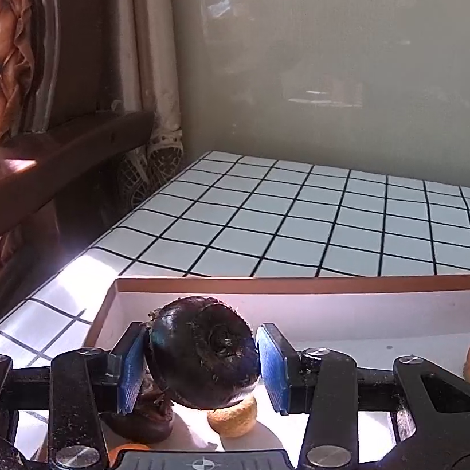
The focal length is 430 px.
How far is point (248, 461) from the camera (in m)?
0.061
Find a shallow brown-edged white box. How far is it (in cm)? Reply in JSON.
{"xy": [377, 321], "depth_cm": 23.6}
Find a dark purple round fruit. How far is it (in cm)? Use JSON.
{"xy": [202, 355], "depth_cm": 12.9}
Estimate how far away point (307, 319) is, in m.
0.239
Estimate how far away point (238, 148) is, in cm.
59.8
